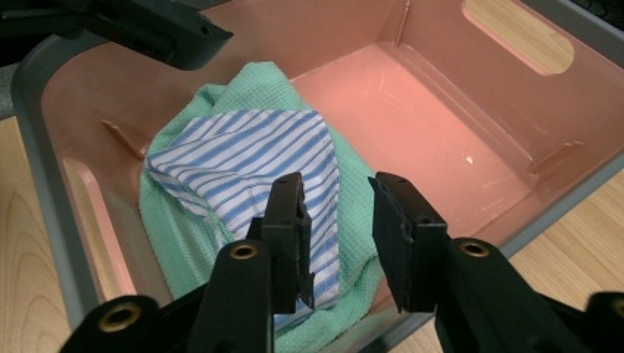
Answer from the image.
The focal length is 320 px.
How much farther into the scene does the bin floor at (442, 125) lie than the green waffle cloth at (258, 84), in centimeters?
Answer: Around 3.2 cm.
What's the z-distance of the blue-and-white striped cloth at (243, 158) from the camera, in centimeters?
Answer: Around 19.7 cm.
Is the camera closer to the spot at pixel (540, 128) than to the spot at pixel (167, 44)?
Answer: No.
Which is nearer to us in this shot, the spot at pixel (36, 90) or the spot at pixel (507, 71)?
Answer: The spot at pixel (36, 90).
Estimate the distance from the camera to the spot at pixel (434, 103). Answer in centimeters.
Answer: Around 25.3 cm.
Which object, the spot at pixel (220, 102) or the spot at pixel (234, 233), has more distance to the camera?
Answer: The spot at pixel (220, 102).
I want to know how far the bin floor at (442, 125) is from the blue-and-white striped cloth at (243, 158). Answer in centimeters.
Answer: Around 15.1 cm.
